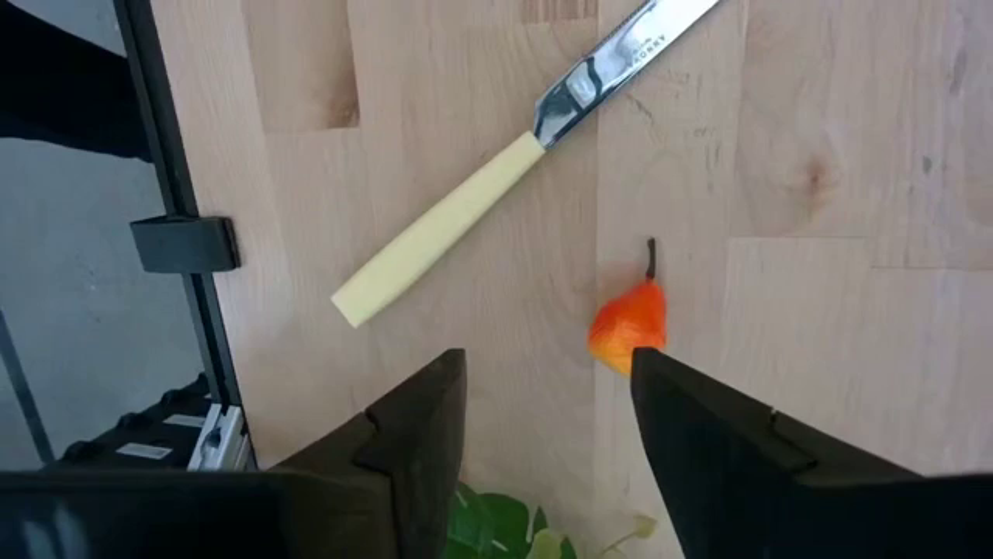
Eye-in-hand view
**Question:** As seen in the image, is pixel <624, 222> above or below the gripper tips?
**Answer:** In the image, pixel <624, 222> is above the gripper tips.

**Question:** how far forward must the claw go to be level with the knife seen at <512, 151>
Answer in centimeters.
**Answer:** 9.2cm in the pointing direction.

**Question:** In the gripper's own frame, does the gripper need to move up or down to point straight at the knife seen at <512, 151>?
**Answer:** The gripper should go up.

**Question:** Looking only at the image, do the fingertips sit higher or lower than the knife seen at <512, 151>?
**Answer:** The fingertips are lower in the image.

